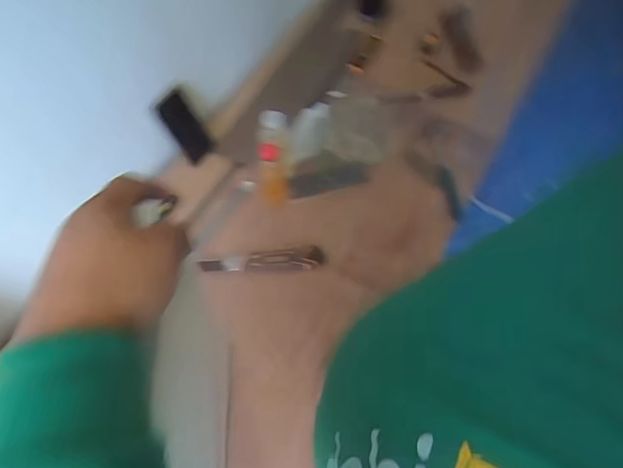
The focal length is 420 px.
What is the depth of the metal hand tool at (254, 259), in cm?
82.2
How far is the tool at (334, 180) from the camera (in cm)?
90.2
